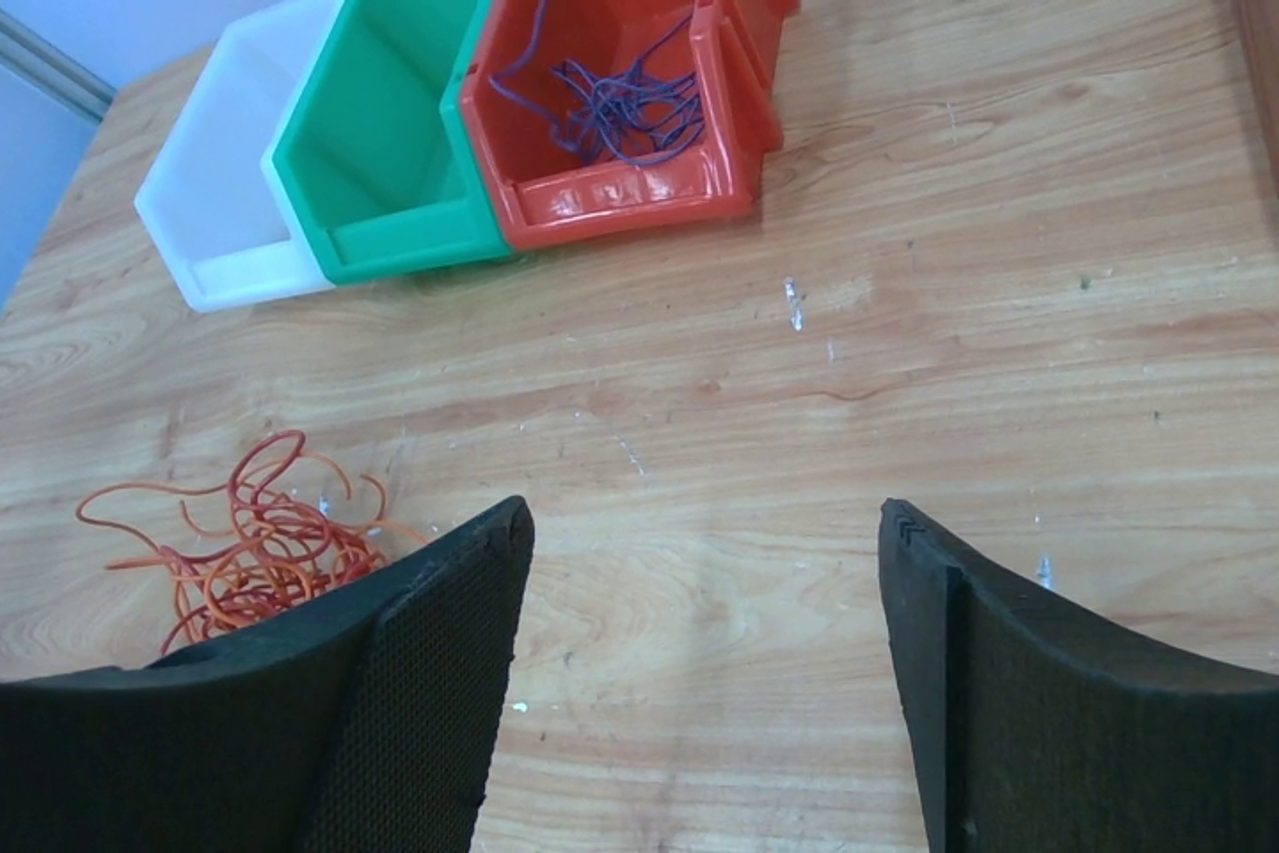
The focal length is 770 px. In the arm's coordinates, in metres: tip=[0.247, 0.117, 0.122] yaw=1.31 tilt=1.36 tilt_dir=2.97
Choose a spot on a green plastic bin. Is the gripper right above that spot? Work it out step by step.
Green plastic bin: at (375, 164)
Going straight down, the gripper lands at: (865, 637)
Offset right in the image ~ -0.245 m
Offset up in the image ~ 0.266 m
Image right, in the arm's axes = (cos(yaw), sin(yaw)) = (cos(1.31), sin(1.31)) = (0.258, 0.966)
Image up, in the arm's axes = (-sin(yaw), cos(yaw)) = (-0.966, 0.258)
Move = offset right * image right + offset up * image up = -0.245 * (0.258, 0.966) + 0.266 * (-0.966, 0.258) = (-0.320, -0.168) m
Target = tip + move = (0.247, 0.117) + (-0.320, -0.168) = (-0.073, -0.051) m
Distance to move = sqrt((-0.320)**2 + (-0.168)**2) = 0.361 m
Lined up (within 0.02 m)? 0.361 >= 0.02, so no
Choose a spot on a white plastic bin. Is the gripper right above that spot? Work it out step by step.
White plastic bin: at (238, 258)
Going straight down, the gripper lands at: (865, 637)
Offset right in the image ~ -0.326 m
Offset up in the image ~ 0.222 m
Image right, in the arm's axes = (cos(yaw), sin(yaw)) = (cos(1.31), sin(1.31)) = (0.258, 0.966)
Image up, in the arm's axes = (-sin(yaw), cos(yaw)) = (-0.966, 0.258)
Move = offset right * image right + offset up * image up = -0.326 * (0.258, 0.966) + 0.222 * (-0.966, 0.258) = (-0.299, -0.258) m
Target = tip + move = (0.247, 0.117) + (-0.299, -0.258) = (-0.052, -0.141) m
Distance to move = sqrt((-0.299)**2 + (-0.258)**2) = 0.395 m
Lined up (within 0.02 m)? 0.395 >= 0.02, so no
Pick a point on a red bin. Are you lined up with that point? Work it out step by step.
Red bin: at (564, 203)
Going straight down, the gripper lands at: (865, 637)
Offset right in the image ~ -0.108 m
Offset up in the image ~ 0.185 m
Image right, in the arm's axes = (cos(yaw), sin(yaw)) = (cos(1.31), sin(1.31)) = (0.258, 0.966)
Image up, in the arm's axes = (-sin(yaw), cos(yaw)) = (-0.966, 0.258)
Move = offset right * image right + offset up * image up = -0.108 * (0.258, 0.966) + 0.185 * (-0.966, 0.258) = (-0.207, -0.057) m
Target = tip + move = (0.247, 0.117) + (-0.207, -0.057) = (0.040, 0.060) m
Distance to move = sqrt((-0.207)**2 + (-0.057)**2) = 0.215 m
Lined up (within 0.02 m)? 0.215 >= 0.02, so no
